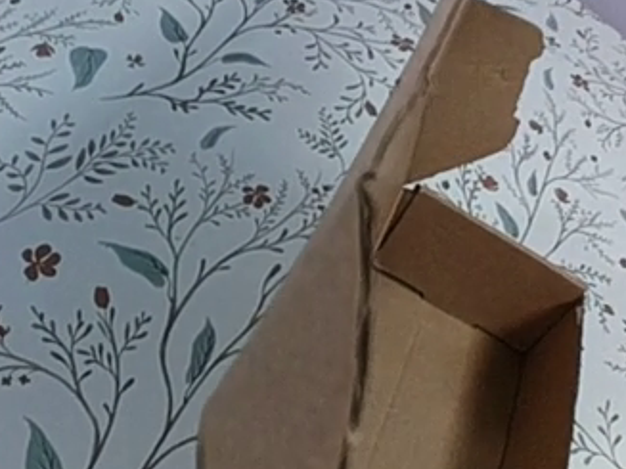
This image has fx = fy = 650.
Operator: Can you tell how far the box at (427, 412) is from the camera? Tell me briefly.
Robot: 0.265 meters.
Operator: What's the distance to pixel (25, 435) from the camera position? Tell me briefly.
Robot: Roughly 0.208 meters from the viewpoint.
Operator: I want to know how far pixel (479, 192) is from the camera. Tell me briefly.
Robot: 0.360 meters from the camera.
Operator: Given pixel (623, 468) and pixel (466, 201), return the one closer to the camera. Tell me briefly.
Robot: Pixel (623, 468) is closer to the camera.
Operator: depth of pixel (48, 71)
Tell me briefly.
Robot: 0.304 meters or so.
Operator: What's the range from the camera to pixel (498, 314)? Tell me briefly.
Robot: Close to 0.290 meters.
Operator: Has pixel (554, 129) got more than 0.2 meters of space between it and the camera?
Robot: Yes.
